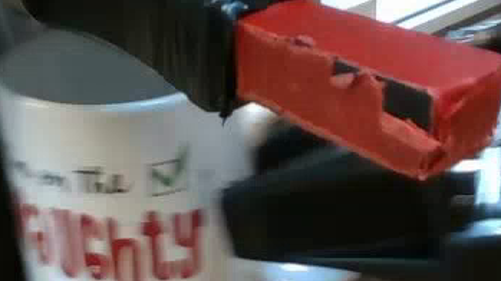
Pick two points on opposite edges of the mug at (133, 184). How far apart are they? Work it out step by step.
Physical size ~ 7.8 cm
Opposite edges: (16, 225), (245, 147)
Size in pixels = sqrt((245 - 16)**2 + (225 - 147)**2) = 242 px
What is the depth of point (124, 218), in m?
0.264
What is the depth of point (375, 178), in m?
0.234
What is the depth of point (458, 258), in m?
0.190
